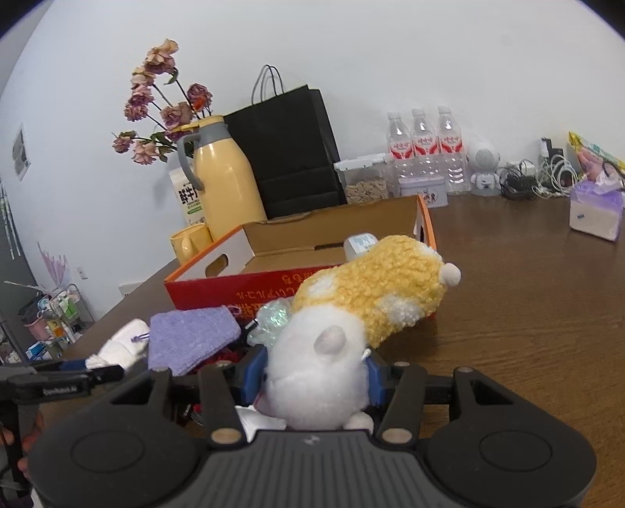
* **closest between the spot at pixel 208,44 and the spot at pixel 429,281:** spot at pixel 429,281
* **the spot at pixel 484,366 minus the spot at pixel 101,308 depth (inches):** -49.2
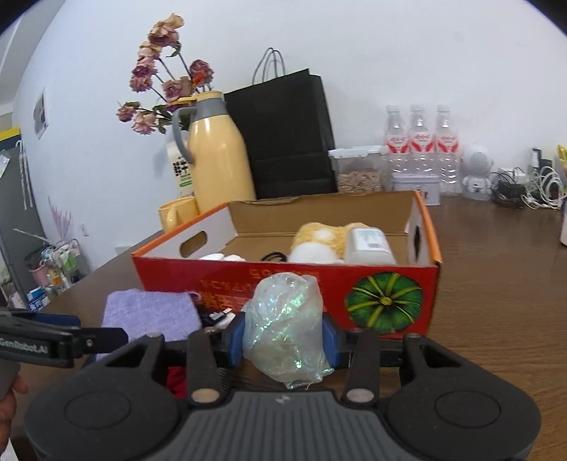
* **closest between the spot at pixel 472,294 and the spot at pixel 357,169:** spot at pixel 472,294
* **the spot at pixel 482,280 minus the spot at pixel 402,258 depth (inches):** -3.2
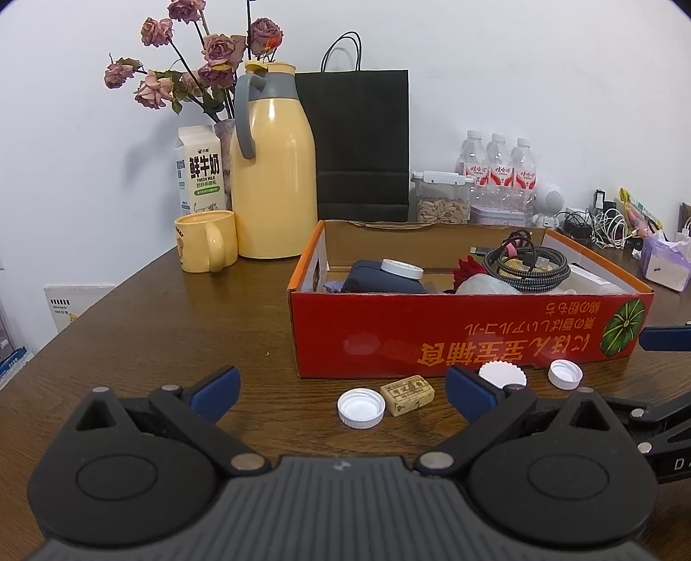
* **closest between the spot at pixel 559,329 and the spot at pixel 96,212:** spot at pixel 559,329
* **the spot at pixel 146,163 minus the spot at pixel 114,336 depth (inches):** 15.1
